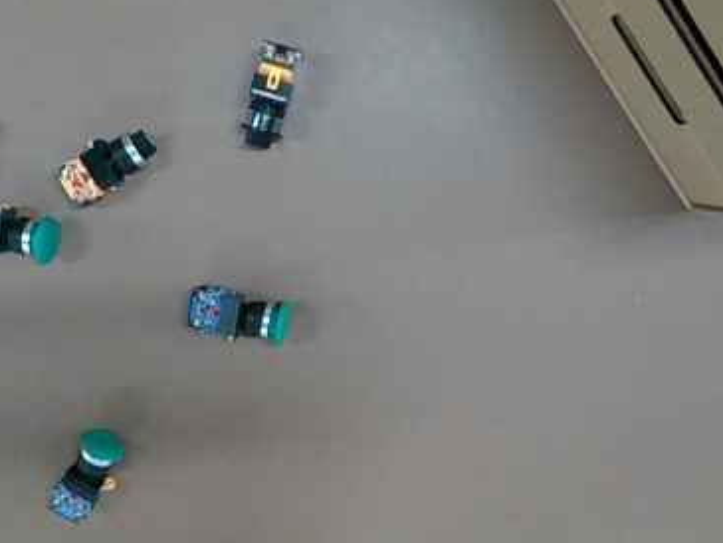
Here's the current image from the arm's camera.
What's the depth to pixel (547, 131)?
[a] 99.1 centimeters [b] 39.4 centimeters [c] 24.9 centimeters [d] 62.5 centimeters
[d] 62.5 centimeters

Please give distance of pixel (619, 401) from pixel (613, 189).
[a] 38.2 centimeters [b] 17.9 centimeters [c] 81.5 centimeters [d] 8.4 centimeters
[b] 17.9 centimeters

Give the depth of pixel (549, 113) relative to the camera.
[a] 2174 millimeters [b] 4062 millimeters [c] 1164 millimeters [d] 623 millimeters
[d] 623 millimeters

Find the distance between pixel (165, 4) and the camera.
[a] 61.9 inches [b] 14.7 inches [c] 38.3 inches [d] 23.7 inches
[d] 23.7 inches

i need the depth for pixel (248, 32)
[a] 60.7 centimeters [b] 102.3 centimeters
[a] 60.7 centimeters

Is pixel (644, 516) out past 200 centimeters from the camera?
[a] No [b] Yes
[a] No

